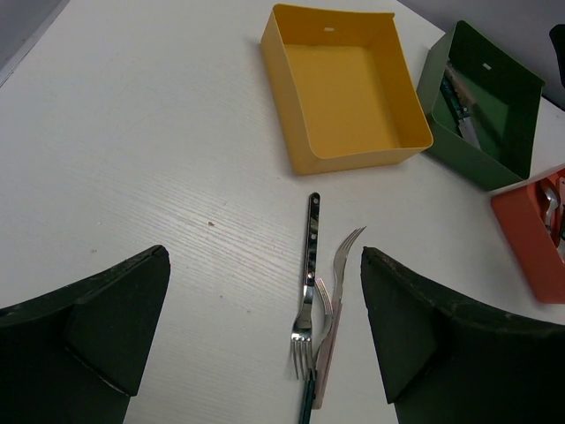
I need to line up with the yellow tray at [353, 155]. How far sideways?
3.7 in to the right or so.

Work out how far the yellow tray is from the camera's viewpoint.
Estimated at 15.9 in.

